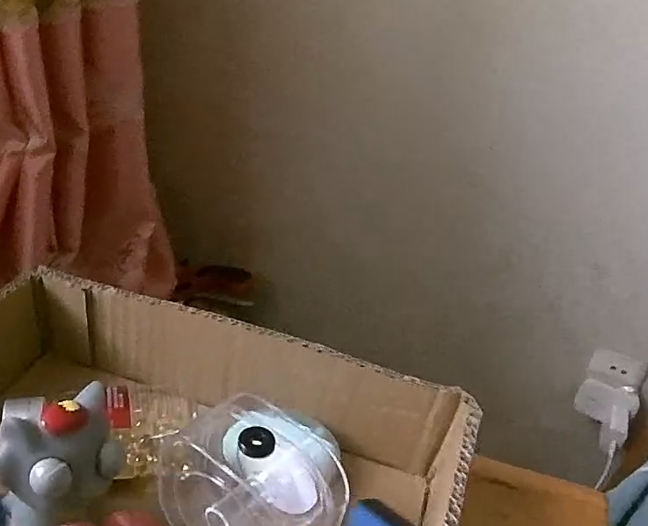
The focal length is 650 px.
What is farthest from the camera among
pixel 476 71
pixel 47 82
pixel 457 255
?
pixel 457 255

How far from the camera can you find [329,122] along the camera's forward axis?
827 mm

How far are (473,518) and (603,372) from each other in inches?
23.29

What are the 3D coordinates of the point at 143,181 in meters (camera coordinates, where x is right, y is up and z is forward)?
(-0.201, 0.095, 0.722)

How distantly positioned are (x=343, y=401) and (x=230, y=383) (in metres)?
0.062

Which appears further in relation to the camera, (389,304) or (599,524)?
(389,304)

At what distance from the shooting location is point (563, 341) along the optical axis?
2.799ft

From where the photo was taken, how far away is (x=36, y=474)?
0.222 meters

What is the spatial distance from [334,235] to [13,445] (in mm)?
703

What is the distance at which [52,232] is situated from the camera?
0.646 metres

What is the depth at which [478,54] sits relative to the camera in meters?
0.723

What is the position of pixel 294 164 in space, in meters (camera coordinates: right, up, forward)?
(-0.036, 0.131, 0.872)

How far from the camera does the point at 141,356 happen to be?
0.351 m

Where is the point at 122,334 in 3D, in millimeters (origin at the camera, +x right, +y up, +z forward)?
(-110, -38, 346)

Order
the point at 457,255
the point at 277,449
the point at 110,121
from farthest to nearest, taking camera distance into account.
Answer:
the point at 457,255 → the point at 110,121 → the point at 277,449

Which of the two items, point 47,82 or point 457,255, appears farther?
point 457,255

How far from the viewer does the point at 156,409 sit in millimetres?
348

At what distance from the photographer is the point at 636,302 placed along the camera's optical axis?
788 millimetres

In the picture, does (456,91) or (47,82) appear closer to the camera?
(47,82)

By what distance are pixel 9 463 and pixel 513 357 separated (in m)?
0.778

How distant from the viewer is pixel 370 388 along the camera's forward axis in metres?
0.323

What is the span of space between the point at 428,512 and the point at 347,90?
60.0 centimetres

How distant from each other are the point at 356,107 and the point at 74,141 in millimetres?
349
